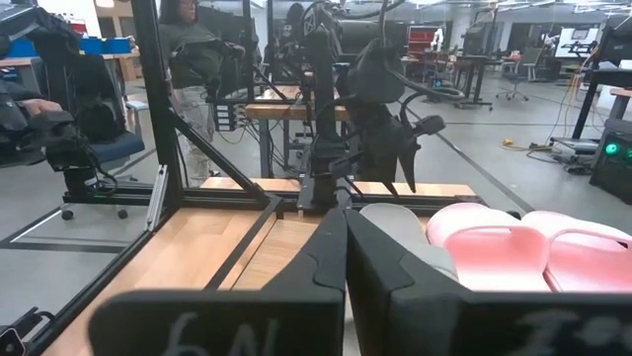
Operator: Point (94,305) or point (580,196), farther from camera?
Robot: point (580,196)
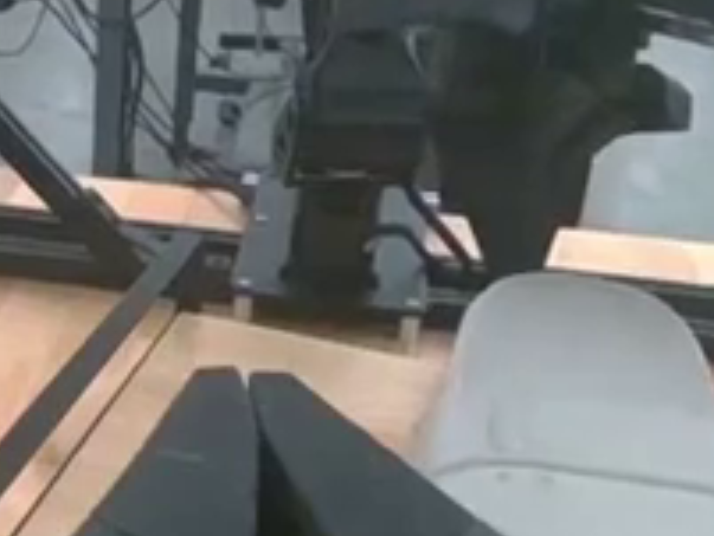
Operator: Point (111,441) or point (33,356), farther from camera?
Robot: point (33,356)
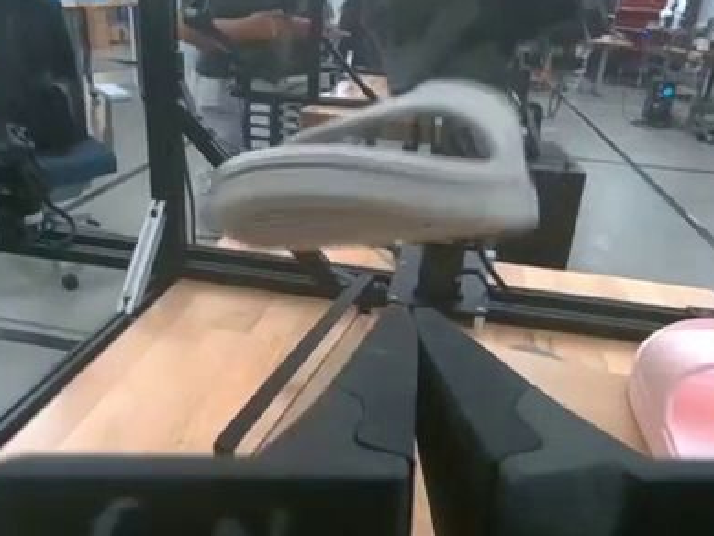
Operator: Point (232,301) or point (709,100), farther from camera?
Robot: point (709,100)
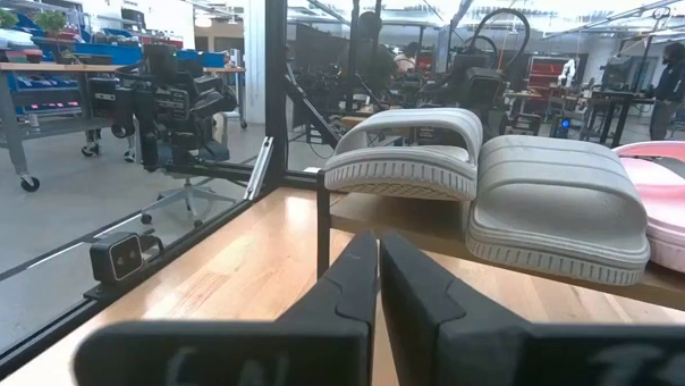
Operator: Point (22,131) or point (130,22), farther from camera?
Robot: point (130,22)
